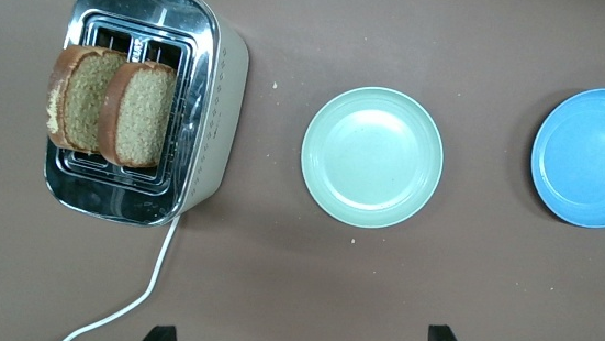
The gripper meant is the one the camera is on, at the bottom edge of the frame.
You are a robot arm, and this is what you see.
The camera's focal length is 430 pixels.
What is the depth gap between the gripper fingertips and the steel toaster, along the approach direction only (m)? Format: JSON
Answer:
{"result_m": 0.274}
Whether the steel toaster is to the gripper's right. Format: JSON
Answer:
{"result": false}
